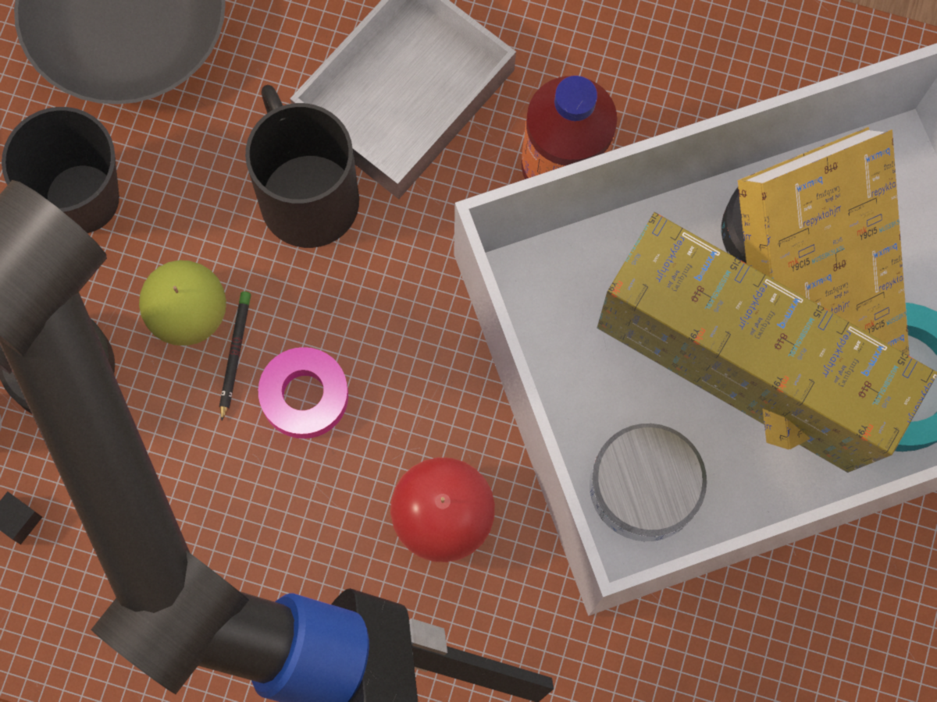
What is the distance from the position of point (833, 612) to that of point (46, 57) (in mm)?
750

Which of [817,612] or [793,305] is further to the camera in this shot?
[817,612]

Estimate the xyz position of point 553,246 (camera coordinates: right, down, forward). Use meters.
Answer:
(0.067, -0.083, 1.339)

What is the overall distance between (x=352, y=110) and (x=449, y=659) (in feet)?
1.57

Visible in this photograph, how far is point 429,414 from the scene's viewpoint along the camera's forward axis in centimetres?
130.6

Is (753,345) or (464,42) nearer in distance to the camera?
(753,345)

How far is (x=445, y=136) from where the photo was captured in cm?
134.1

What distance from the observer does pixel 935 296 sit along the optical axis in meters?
1.33

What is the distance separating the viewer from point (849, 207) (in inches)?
47.50

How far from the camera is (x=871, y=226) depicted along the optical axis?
1226mm

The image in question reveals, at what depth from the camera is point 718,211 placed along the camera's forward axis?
1.35 m

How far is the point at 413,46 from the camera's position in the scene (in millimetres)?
1381

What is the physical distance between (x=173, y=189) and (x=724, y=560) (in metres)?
0.52

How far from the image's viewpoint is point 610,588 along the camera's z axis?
3.785ft

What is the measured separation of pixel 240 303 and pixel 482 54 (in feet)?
0.93

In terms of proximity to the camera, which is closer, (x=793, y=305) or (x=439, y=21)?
(x=793, y=305)

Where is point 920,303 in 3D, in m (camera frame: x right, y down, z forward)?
(0.353, -0.038, 1.332)
